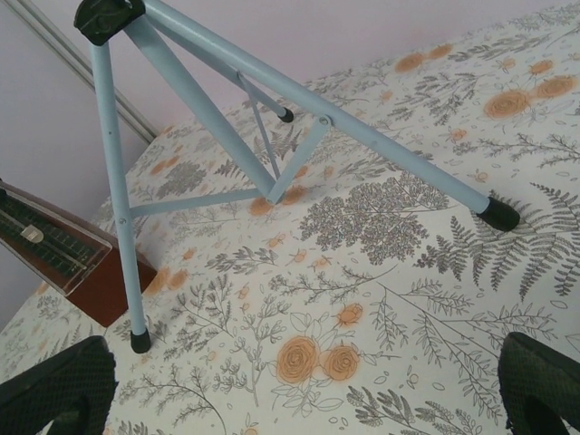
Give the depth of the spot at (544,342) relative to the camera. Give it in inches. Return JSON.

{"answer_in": 8.8}

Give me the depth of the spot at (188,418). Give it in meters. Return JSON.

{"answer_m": 0.333}

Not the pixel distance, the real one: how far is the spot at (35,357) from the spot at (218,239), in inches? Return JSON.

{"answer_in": 12.5}

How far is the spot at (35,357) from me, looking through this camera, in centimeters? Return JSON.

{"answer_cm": 54.2}

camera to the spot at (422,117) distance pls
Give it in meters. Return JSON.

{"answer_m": 0.421}

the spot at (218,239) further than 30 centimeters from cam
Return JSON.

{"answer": true}

